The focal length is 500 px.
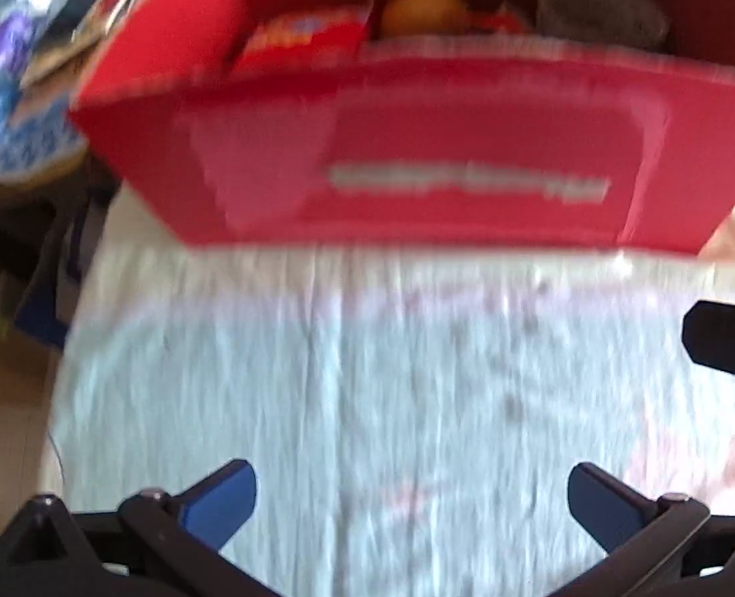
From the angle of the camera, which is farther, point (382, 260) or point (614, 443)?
point (382, 260)

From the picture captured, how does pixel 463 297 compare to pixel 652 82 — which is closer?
pixel 652 82

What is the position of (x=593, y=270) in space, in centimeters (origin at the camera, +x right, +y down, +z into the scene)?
(11.1, -1.6, 22.7)

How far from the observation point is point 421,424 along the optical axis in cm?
21.6

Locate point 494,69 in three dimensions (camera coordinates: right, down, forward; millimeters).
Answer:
(38, -72, 139)

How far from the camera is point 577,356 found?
0.21 m

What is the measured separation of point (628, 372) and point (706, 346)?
11.1 centimetres

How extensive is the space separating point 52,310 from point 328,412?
31.86 inches

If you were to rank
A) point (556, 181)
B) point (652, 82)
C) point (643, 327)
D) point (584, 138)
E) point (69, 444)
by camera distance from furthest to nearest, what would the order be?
point (69, 444) > point (643, 327) > point (556, 181) > point (584, 138) > point (652, 82)

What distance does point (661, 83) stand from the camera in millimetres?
128

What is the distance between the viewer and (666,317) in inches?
8.33

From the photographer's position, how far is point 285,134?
0.591 feet

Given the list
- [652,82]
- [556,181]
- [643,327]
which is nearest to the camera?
[652,82]

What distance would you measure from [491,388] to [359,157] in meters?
0.12

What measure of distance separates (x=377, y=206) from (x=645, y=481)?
174 mm

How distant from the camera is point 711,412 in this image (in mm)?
189

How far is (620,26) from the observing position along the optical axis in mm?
265

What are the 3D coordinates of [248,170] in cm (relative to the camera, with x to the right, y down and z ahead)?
(-5.2, -5.5, 20.5)

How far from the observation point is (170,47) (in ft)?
0.77

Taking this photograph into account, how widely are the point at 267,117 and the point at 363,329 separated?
4.40 inches

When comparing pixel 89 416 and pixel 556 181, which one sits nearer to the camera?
pixel 556 181

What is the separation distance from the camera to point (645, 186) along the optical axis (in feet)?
0.58

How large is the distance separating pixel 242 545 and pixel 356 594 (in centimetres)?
5.9
